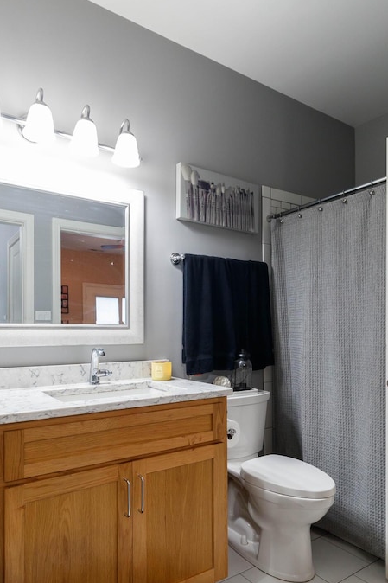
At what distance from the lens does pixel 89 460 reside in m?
1.25

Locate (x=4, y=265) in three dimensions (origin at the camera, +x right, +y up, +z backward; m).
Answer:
(-0.76, 0.10, -1.60)

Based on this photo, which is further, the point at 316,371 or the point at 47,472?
the point at 316,371

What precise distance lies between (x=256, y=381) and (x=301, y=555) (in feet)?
3.01

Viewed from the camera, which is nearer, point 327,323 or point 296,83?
point 327,323

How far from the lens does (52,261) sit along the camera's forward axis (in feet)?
5.66

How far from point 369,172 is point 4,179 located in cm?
245

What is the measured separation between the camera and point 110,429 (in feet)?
4.28

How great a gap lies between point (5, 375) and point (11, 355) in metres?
0.09

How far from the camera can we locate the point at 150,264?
2.03 m

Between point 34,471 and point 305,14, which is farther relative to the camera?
point 305,14

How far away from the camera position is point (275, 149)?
8.50ft

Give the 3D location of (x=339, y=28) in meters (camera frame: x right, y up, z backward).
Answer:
(0.72, 1.30, -2.10)

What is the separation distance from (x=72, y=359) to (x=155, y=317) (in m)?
0.47

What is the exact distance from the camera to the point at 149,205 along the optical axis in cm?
204

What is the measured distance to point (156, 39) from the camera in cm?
212

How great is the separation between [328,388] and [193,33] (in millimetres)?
1937

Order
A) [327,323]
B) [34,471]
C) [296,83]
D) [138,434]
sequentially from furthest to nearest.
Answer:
[296,83]
[327,323]
[138,434]
[34,471]

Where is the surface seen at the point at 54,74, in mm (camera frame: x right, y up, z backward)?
(-610, 942, -1779)

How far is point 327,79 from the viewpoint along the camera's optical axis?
2495 millimetres

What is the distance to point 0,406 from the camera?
3.95 ft

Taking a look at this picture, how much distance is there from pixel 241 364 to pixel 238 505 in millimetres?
698

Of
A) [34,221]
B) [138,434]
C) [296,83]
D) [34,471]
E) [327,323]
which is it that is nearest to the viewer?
[34,471]
